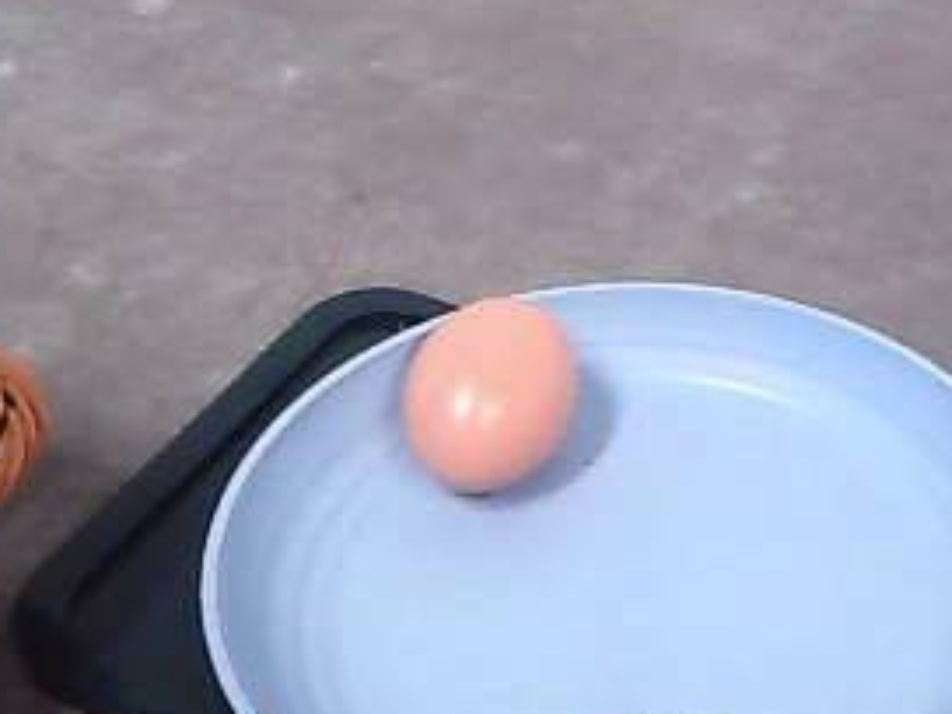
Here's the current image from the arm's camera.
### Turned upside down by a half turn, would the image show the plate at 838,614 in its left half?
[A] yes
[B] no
[A] yes

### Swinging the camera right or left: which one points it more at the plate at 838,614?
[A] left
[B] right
[B] right

